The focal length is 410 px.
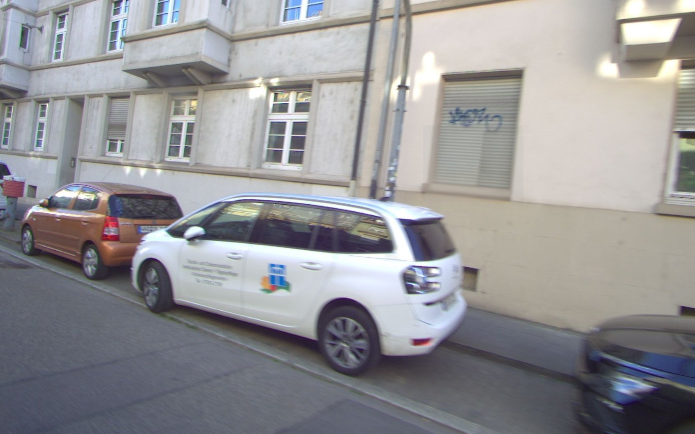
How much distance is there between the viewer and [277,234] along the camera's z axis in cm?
446

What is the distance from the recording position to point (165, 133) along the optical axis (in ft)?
38.8

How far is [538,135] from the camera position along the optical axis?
6484 mm

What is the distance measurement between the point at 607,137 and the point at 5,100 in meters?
22.2

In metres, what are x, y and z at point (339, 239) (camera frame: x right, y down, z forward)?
(-0.08, 0.22, 4.04)

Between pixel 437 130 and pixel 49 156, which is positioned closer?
pixel 437 130

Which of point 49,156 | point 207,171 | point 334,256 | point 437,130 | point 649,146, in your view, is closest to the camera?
point 334,256

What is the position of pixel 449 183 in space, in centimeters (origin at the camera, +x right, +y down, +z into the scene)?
(188, -59, 743)

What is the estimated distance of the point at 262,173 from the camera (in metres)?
9.52

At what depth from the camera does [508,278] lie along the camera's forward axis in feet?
21.5

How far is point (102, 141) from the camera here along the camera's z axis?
13505 mm

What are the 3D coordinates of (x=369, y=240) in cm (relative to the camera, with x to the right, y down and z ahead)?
(22, 22, 398)

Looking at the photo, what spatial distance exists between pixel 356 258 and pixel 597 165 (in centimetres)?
438

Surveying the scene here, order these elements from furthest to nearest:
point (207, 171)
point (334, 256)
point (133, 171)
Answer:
1. point (133, 171)
2. point (207, 171)
3. point (334, 256)

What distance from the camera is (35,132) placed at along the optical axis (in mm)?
16443

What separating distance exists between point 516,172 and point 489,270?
5.30 feet

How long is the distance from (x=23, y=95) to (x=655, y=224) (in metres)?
21.3

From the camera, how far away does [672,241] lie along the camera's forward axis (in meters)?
5.48

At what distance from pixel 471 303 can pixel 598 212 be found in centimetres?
237

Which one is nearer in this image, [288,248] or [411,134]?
[288,248]

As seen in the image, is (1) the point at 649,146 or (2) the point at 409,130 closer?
(1) the point at 649,146

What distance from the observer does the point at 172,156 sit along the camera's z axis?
11953 mm

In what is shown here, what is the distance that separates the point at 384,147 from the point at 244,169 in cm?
379
